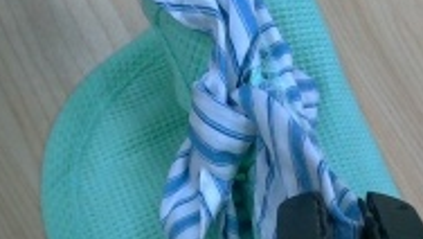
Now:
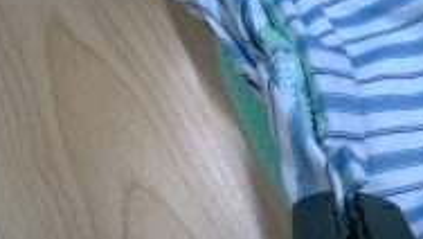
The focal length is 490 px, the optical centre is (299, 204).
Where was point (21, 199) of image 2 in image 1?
out of view
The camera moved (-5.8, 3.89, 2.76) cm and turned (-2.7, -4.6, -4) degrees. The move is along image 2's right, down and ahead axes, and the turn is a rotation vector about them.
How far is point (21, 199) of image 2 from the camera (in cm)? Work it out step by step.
Match in image 1: out of view, so can't triangulate
Depth by eye ≈ 12.4 cm
